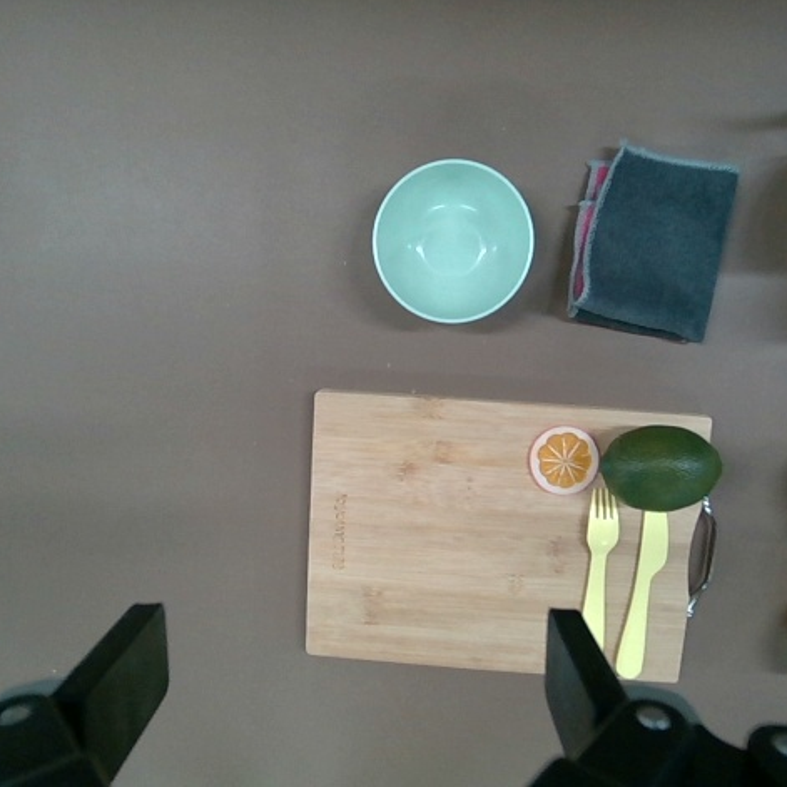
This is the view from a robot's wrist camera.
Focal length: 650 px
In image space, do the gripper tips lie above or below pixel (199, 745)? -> The gripper tips appear above pixel (199, 745) in the image.
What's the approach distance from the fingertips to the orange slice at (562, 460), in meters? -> About 0.365 m.
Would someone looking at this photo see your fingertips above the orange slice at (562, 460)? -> No.
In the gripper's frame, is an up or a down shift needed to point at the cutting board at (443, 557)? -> The gripper should go down.
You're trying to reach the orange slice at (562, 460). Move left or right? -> It's right for the orange slice at (562, 460).
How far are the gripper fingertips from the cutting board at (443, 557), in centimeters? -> My estimate: 40.1 cm.
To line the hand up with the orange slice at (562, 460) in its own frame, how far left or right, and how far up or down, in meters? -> The gripper should go 0.143 m to the right and 0.042 m down.
